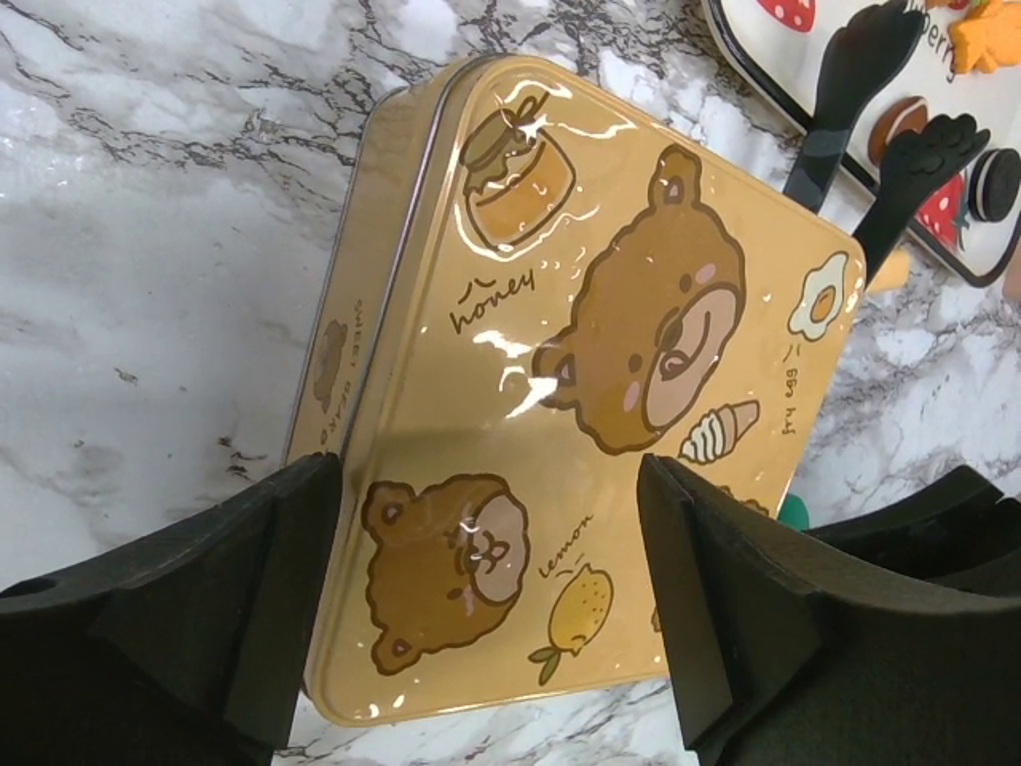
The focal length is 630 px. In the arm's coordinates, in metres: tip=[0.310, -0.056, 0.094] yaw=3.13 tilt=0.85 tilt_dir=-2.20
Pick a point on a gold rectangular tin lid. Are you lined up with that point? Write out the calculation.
Gold rectangular tin lid: at (618, 299)
Going straight down, the gripper lands at: (455, 452)
Offset right in the picture ≈ 0.051 m
Offset up in the picture ≈ 0.038 m
Picture right, in the arm's axes = (cos(yaw), sin(yaw)) = (cos(3.13), sin(3.13)) = (-1.000, 0.012)
Picture up, in the arm's axes = (-sin(yaw), cos(yaw)) = (-0.012, -1.000)
Move = offset right * picture right + offset up * picture up = 0.051 * (-1.000, 0.012) + 0.038 * (-0.012, -1.000) = (-0.051, -0.037) m
Target = tip + move = (0.310, -0.056) + (-0.051, -0.037) = (0.259, -0.093) m
Distance to move = sqrt((-0.051)^2 + (-0.037)^2) = 0.063 m
Lined up (within 0.02 m)? 0.063 >= 0.02, so no
